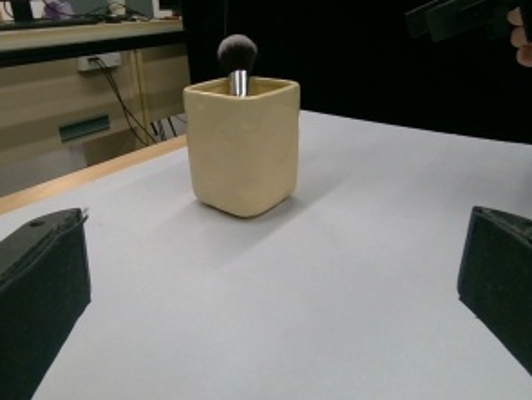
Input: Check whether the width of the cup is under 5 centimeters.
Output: Nope.
